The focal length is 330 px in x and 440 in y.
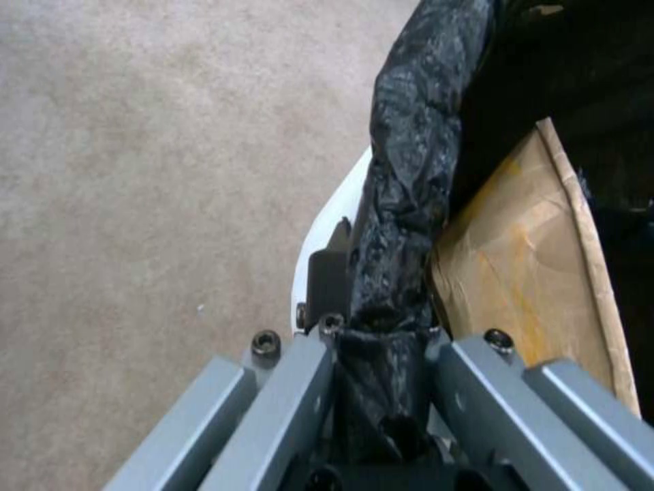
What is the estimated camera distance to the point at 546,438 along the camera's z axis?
0.066m

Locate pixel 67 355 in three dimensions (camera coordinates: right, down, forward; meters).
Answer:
(-0.311, 0.102, 0.398)

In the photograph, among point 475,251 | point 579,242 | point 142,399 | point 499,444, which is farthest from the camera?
point 142,399

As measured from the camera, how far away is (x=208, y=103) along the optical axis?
25.00 inches

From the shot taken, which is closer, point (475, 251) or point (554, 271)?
point (554, 271)

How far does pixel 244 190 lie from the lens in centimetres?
58.8

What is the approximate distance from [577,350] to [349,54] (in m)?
0.850

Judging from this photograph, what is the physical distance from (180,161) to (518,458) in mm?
587

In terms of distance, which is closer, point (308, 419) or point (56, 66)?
point (308, 419)

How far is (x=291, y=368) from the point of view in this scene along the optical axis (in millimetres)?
84

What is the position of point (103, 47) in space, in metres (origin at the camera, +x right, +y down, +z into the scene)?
(-0.400, -0.261, 0.596)

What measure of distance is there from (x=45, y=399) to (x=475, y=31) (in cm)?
48.8

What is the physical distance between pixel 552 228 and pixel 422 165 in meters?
0.082

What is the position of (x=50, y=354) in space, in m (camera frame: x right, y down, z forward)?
(-0.326, 0.099, 0.393)

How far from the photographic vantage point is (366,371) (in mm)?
87

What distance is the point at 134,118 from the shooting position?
1.844ft

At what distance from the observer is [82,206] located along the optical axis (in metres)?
0.473

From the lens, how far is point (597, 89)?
158 mm

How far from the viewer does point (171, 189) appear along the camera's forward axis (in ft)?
1.757

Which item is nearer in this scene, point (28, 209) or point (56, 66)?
point (28, 209)

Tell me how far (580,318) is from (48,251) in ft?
1.818

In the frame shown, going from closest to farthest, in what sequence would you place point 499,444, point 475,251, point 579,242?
point 499,444 → point 579,242 → point 475,251

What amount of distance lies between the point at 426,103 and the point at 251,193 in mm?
517
